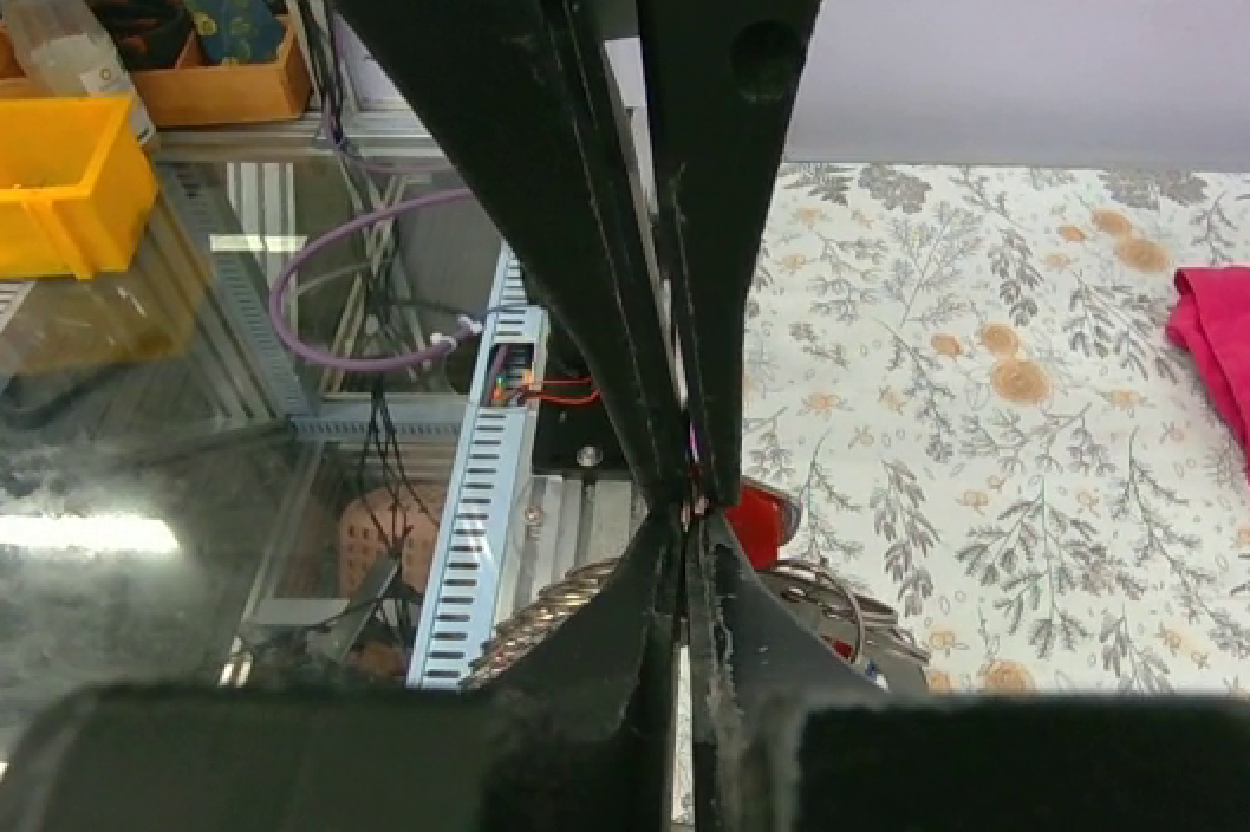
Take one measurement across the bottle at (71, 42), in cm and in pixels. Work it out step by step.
Actual span ~ 6.3 cm
Endpoints: (27, 72), (98, 24)
Span in pixels = sqrt((98 - 27)**2 + (72 - 24)**2) = 86 px
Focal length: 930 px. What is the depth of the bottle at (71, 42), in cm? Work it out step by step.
Distance = focal length * actual span / span in pixels = 930 * 6.3 / 86 = 68.1 cm
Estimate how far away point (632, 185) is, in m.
0.11
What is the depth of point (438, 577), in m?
0.52
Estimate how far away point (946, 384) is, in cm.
61.9
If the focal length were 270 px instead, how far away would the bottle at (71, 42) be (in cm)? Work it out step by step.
Distance = focal length * actual span / span in pixels = 270 * 6.3 / 86 = 19.8 cm
